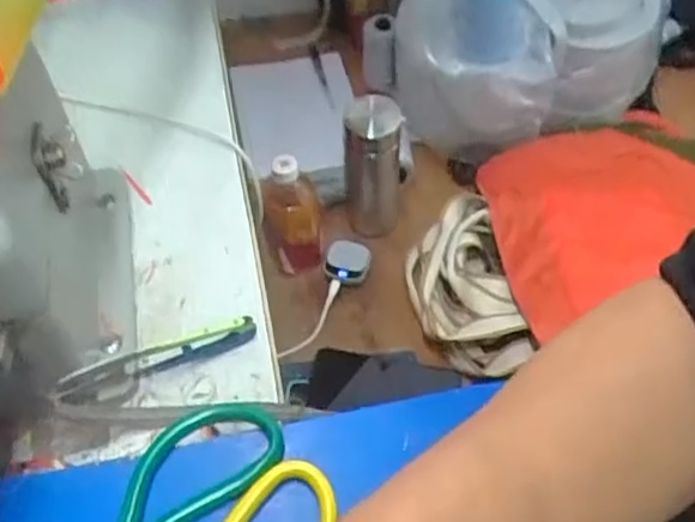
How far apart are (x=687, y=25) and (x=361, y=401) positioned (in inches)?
33.02

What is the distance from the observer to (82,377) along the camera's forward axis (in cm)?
41.6

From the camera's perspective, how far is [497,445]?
0.894 feet

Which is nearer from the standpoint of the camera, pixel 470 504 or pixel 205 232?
pixel 470 504

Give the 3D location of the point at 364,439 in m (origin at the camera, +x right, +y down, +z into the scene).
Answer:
(0.010, 0.101, 0.413)

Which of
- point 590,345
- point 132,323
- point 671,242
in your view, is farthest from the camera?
point 671,242

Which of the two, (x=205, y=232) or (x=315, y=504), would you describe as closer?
(x=315, y=504)

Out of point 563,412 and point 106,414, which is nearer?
point 563,412

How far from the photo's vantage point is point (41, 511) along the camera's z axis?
1.246 feet

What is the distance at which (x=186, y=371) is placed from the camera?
1.505 feet

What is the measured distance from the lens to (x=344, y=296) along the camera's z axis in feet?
3.184

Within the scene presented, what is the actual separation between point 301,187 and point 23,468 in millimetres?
526

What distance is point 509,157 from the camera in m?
1.038

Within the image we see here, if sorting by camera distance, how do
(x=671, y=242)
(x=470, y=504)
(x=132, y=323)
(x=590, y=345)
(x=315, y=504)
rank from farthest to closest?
(x=671, y=242), (x=132, y=323), (x=315, y=504), (x=590, y=345), (x=470, y=504)

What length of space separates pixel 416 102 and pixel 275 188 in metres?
0.306

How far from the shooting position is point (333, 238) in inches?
38.41

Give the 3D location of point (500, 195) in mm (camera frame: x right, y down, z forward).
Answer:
(208, -89, 1001)

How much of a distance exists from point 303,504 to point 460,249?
61.4 centimetres

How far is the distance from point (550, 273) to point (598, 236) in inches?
3.36

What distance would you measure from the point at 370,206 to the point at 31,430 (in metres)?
0.646

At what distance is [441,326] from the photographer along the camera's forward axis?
2.943 ft

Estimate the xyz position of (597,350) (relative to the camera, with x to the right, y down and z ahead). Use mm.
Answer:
(107, 38, 315)

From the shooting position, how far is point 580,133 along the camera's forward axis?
1060 millimetres
